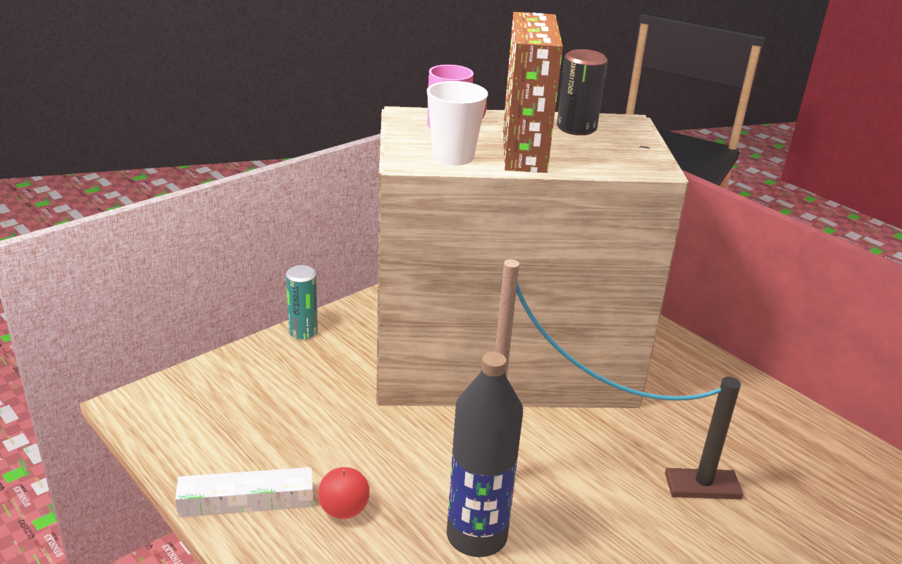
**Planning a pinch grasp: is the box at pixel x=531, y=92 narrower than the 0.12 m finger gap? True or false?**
True

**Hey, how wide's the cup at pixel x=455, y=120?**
0.07 m

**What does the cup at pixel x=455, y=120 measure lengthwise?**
0.13 m

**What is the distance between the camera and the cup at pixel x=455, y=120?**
1.29 m

